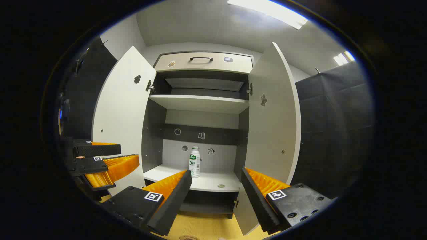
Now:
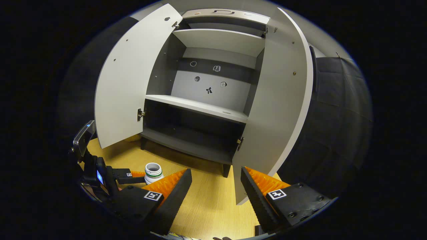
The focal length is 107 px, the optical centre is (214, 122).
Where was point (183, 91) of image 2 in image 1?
[174, 160]
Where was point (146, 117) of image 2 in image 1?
hidden
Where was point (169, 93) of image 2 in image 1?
[161, 162]
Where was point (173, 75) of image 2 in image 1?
[161, 145]
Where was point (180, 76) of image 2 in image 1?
[167, 145]
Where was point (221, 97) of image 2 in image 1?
[211, 163]
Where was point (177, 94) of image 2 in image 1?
[169, 164]
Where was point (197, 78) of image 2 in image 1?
[185, 147]
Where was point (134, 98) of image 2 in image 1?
[135, 181]
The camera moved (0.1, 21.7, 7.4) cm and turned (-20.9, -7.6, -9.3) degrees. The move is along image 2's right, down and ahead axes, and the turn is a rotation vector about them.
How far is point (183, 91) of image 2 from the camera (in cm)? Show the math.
Match in image 1: (174, 160)
Lens distortion: too large to triangulate
Depth ~ 63.0 cm
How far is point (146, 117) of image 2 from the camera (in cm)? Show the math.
Match in image 1: hidden, so can't triangulate
Depth ~ 46.5 cm
